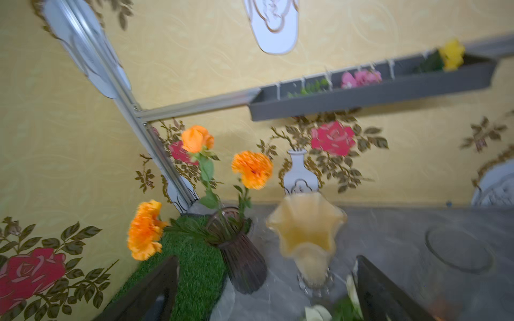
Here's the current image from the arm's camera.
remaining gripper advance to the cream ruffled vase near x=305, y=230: 23.2 centimeters
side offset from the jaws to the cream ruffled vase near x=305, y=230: right: 9.3 centimeters
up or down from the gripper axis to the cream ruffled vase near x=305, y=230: down
